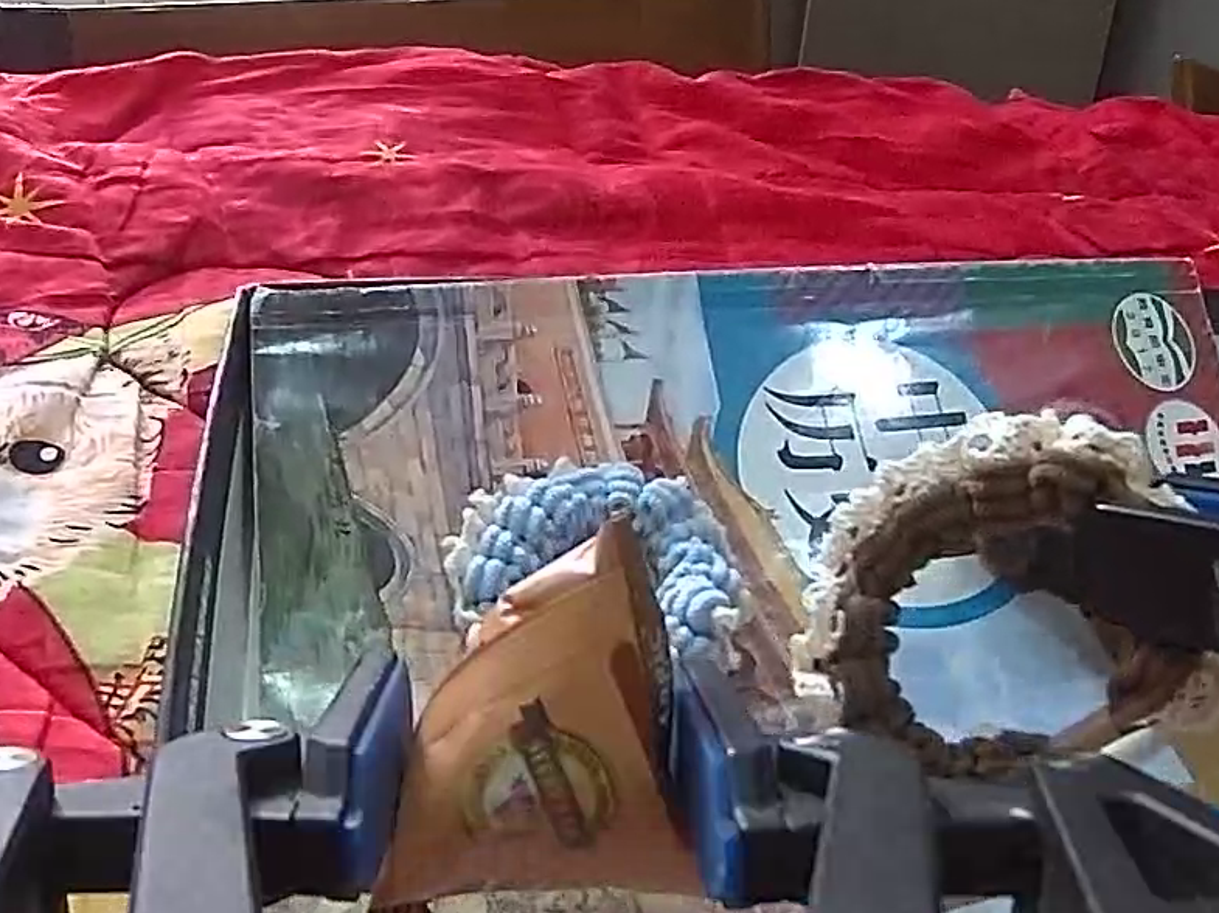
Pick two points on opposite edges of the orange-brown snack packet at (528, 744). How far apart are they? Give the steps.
Actual span ≈ 3.6 cm
Endpoints: (521, 585), (535, 886)
Apparent span = √((535 - 521)² + (886 - 585)²) = 301 px
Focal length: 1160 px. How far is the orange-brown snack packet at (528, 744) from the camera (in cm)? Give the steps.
Distance = focal length · actual span / apparent span = 1160 · 3.6 / 301 = 13.9 cm
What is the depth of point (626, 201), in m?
0.387
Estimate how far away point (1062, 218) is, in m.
0.428
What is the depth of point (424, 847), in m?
0.127
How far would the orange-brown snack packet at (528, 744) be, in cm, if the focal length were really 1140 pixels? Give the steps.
Distance = focal length · actual span / apparent span = 1140 · 3.6 / 301 = 13.6 cm
